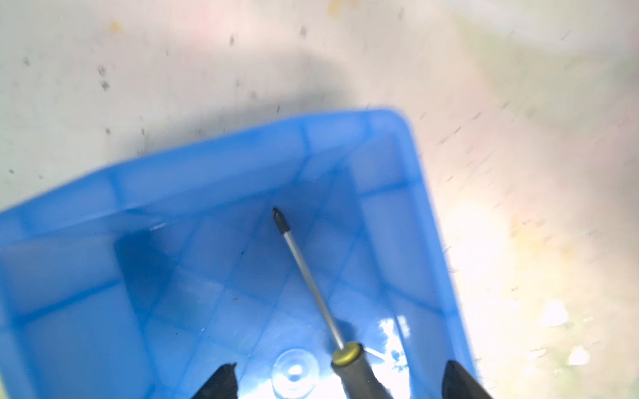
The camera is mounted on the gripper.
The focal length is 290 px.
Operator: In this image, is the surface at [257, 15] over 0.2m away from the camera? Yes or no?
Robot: No.
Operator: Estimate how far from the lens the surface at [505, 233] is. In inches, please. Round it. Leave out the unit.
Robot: 7
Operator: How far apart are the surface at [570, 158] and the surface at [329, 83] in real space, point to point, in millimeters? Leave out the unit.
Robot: 173
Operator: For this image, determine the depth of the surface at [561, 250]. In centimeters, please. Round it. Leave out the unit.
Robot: 18
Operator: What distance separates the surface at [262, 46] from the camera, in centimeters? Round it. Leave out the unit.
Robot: 15
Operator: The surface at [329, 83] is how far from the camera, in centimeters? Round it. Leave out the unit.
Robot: 16
